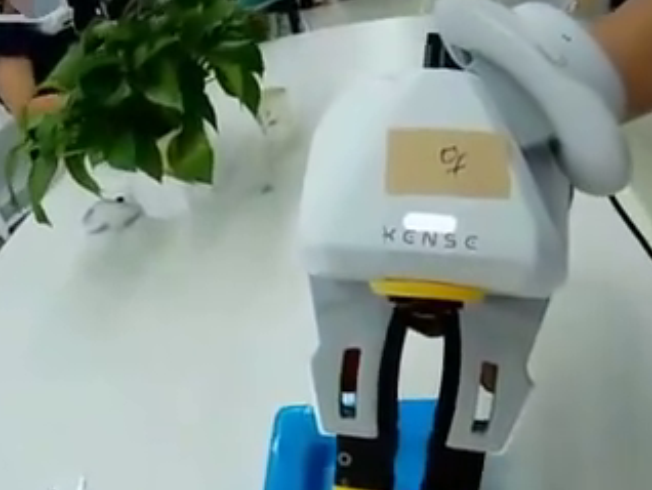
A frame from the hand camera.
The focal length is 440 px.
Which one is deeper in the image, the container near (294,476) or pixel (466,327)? container near (294,476)
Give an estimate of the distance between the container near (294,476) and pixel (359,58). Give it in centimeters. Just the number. 102.2
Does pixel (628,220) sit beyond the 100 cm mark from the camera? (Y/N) N.
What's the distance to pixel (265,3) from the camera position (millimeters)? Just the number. 1543
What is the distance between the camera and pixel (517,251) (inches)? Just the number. 3.1
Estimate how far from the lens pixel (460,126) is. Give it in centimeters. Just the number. 8.5
